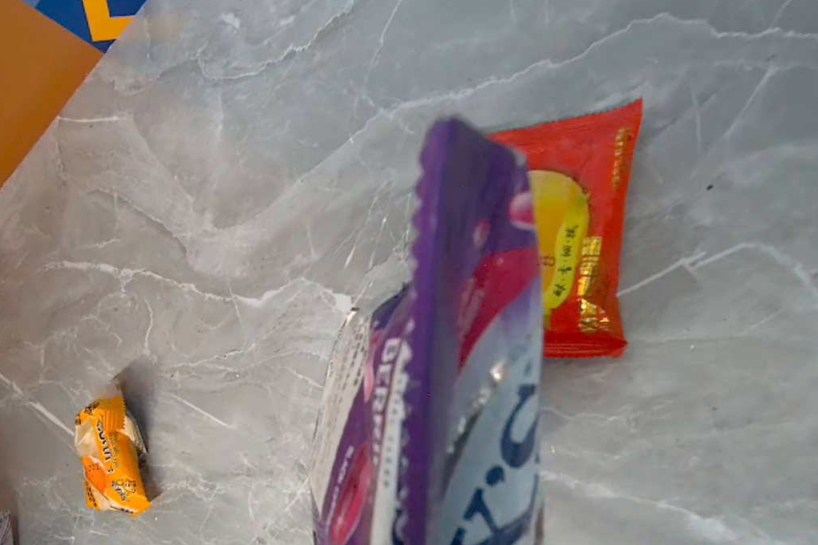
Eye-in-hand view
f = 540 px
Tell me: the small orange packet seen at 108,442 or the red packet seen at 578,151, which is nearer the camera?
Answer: red packet
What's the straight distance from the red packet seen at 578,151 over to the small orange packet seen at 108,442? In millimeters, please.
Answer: 330
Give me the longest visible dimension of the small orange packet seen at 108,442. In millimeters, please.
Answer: 74
